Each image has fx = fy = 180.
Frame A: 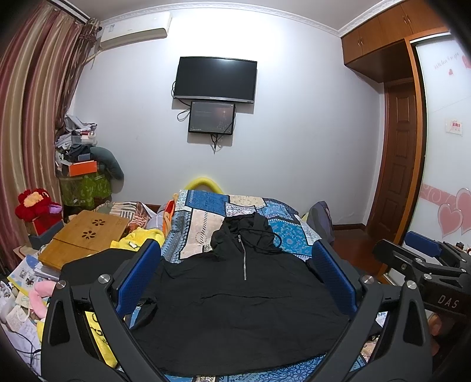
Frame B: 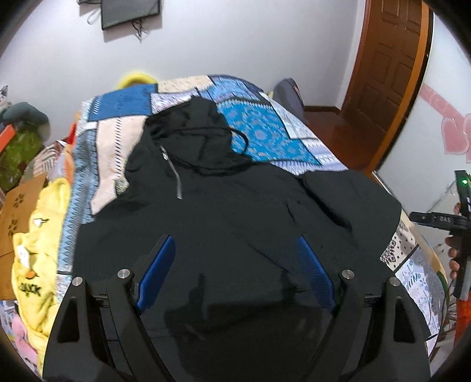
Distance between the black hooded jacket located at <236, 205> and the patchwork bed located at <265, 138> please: About 265 mm
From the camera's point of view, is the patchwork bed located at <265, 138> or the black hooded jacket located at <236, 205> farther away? The patchwork bed
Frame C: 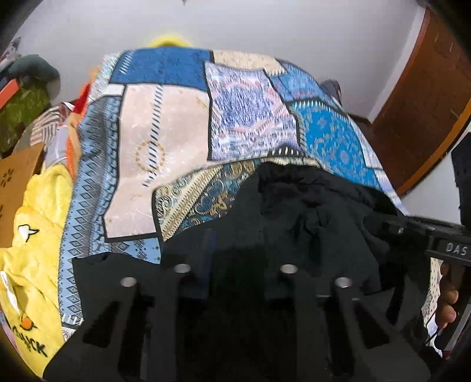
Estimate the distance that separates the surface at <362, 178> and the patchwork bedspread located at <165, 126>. About 407 mm
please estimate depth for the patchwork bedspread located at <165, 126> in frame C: About 269 mm
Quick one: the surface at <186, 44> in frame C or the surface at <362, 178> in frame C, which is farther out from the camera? The surface at <186, 44> in frame C
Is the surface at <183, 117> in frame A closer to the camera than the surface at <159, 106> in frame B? No
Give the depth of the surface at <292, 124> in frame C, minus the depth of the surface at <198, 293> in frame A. -86 mm
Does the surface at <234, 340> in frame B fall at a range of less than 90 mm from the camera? No
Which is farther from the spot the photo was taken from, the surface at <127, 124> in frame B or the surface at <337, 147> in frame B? The surface at <337, 147> in frame B
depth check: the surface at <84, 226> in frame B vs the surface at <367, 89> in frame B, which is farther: The surface at <367, 89> in frame B
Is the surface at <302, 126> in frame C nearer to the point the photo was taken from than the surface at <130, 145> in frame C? No
